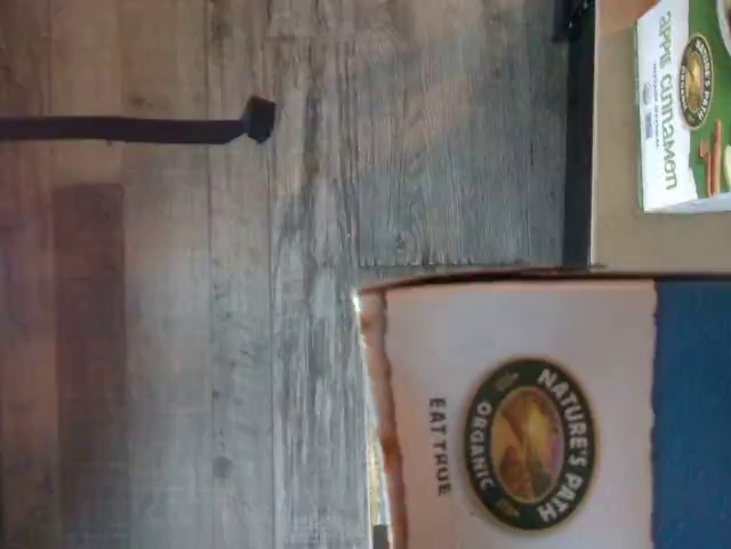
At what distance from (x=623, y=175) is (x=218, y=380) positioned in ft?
1.08

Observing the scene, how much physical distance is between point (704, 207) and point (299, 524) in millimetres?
365

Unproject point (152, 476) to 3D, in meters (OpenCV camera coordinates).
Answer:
(-0.173, 0.147, 0.538)

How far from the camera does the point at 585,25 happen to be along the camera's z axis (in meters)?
0.48

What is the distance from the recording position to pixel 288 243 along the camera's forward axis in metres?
0.54

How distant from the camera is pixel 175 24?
1.768 ft

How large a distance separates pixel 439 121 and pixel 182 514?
1.193 ft

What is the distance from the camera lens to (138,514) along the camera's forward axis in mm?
538

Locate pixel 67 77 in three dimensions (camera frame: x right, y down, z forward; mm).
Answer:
(-239, -163, 539)

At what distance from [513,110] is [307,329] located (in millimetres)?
234

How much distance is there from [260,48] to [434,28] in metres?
0.14

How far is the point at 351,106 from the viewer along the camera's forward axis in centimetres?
53.7

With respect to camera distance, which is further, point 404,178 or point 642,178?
point 404,178

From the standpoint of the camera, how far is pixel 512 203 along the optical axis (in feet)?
1.76

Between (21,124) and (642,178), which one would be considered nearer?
(642,178)

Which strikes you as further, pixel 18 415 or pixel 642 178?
pixel 18 415

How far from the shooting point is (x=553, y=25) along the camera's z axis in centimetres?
53.6

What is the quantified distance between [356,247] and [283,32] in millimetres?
176

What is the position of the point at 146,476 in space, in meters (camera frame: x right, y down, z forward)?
(-0.177, 0.147, 0.538)

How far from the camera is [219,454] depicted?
0.54 m

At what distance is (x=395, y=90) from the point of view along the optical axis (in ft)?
1.76
